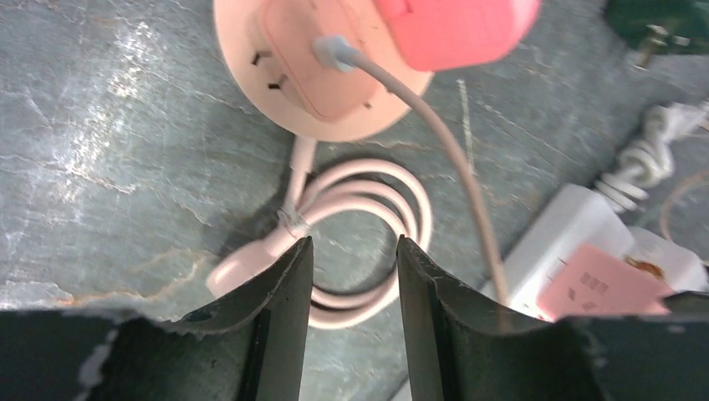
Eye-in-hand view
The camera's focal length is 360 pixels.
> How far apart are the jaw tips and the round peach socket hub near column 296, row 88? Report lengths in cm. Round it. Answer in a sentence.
From the end effector fingertips to the round peach socket hub near column 296, row 88 it is 7cm.
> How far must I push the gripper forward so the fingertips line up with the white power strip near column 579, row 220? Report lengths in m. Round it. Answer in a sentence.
Looking down the gripper's axis, the fingertips are behind the white power strip near column 579, row 220 by 0.07m.
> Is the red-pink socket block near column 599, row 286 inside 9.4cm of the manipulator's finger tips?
nope
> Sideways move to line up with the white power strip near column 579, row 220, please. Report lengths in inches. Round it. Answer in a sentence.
Seen from the wrist camera, the white power strip near column 579, row 220 is offset from the fingertips by 6in to the right.
